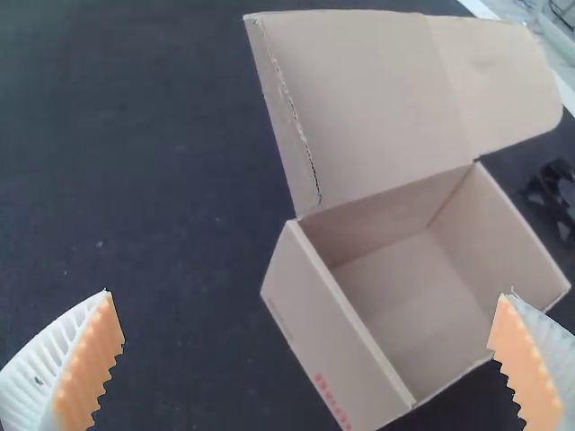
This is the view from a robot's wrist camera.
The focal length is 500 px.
What depth would a depth sensor at the camera report for the point at column 322, row 320 (centimetres)? Round it. Don't use digits. Twenty-eight centimetres
Camera-to-point at column 200, row 236 range (centimetres)? Round it. Don't use digits. Thirty-six centimetres
Need depth of the point at column 443, row 74 from the camera. In centimetres, please. Round it. Don't use digits. Thirty-five centimetres
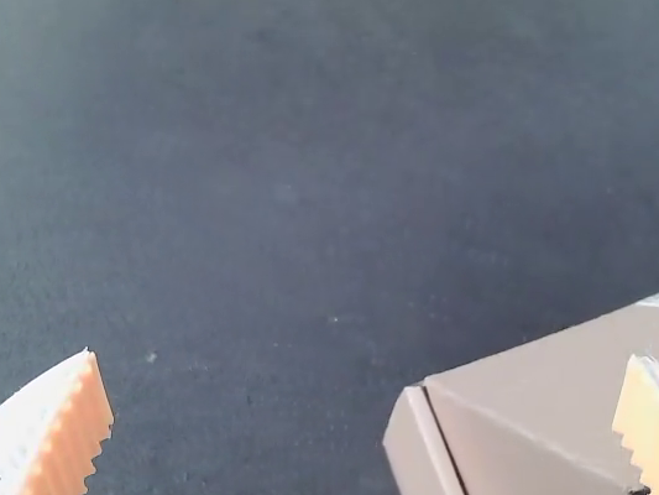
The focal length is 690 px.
What depth would a depth sensor at the camera report for the point at column 360, row 390 (centimetres)? Round it. Don't use digits. Thirty-two centimetres
Camera-to-point at column 42, row 121 range (centimetres)? Round it. Don't use digits. Forty centimetres
Need depth of the point at column 497, row 52 from the camera. In centimetres, please. Round it. Don't use digits. Forty-five centimetres
